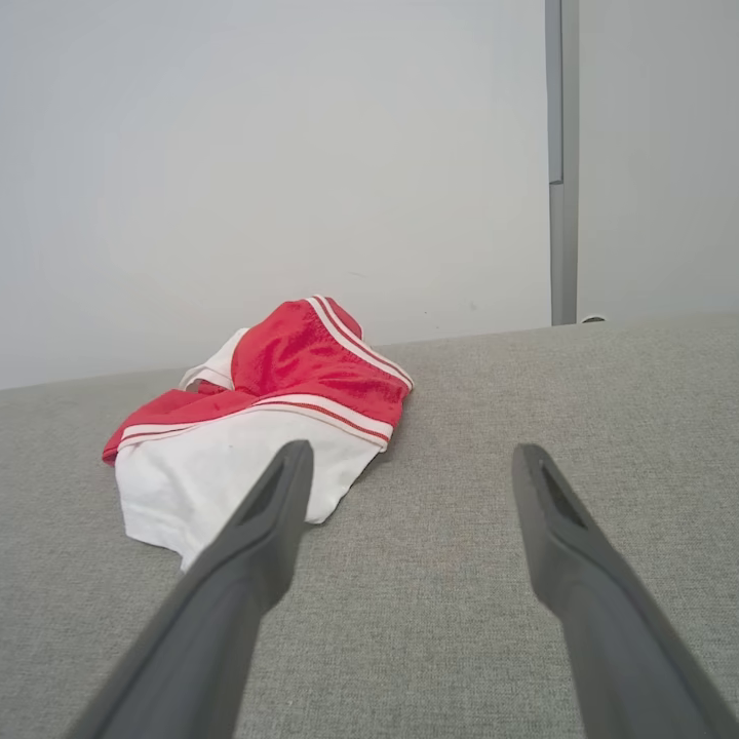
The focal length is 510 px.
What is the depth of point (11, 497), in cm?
33.8
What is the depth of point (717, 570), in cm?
21.7
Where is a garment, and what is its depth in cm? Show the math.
Pixel: (264, 421)
Edge pixels: (134, 539), (376, 352)
Apparent span = √((376 − 134)² + (539 − 352)²) = 306 px
Physical span ≈ 18.5 cm
Distance from the camera = focal length × physical span ÷ apparent span = 510 × 18.5 ÷ 306 = 30.8 cm
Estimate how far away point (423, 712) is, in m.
0.19
